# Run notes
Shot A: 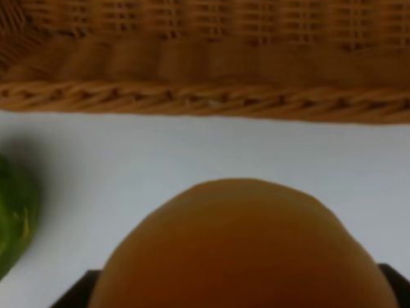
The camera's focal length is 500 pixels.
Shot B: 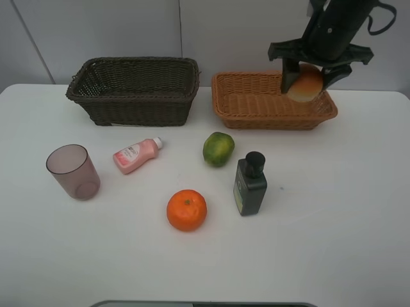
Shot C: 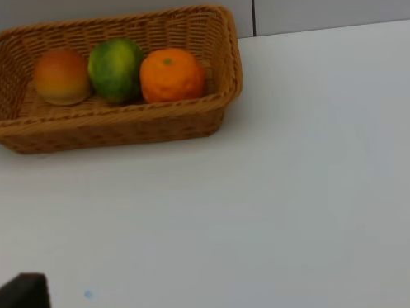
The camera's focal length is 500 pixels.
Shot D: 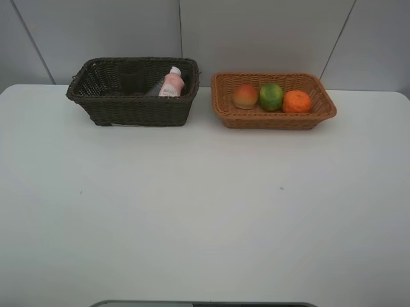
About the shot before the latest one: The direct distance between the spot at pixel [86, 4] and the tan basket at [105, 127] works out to 0.216 meters.
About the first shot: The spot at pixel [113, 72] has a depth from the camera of 0.228 meters.
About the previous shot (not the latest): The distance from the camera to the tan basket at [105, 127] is 0.507 meters.
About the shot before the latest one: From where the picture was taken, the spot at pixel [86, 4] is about 0.643 meters away.
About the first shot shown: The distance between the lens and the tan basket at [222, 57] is 0.248 meters.
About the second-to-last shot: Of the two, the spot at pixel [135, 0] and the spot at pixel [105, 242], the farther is the spot at pixel [135, 0].
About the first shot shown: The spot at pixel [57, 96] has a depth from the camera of 0.218 meters.
